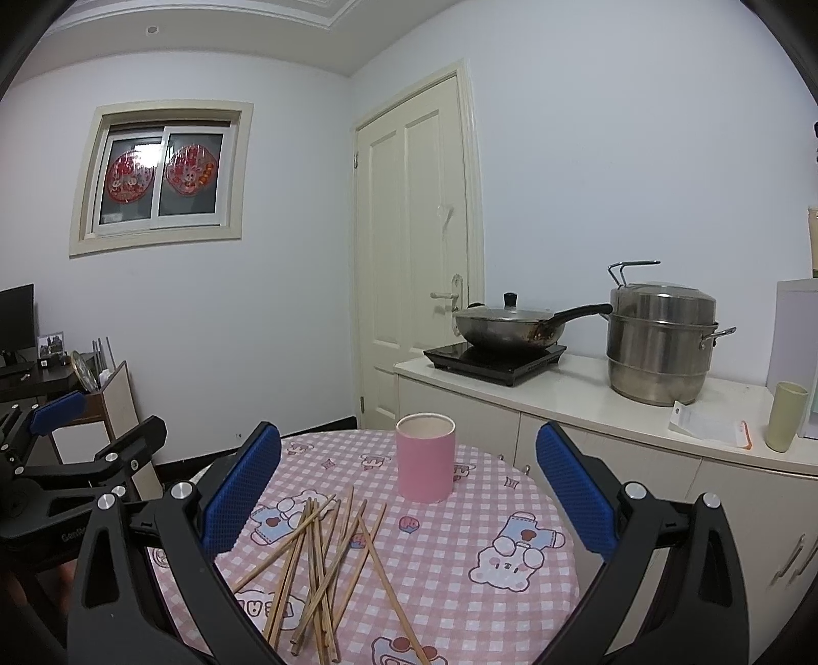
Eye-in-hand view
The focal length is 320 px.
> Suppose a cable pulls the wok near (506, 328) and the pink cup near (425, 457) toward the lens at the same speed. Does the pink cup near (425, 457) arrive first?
Yes
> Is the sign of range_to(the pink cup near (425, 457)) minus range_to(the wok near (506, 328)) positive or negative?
Negative
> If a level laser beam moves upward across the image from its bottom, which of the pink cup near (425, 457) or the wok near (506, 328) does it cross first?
The pink cup
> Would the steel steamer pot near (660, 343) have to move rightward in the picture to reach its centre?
No
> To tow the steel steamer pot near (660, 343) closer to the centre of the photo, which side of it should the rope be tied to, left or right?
Left
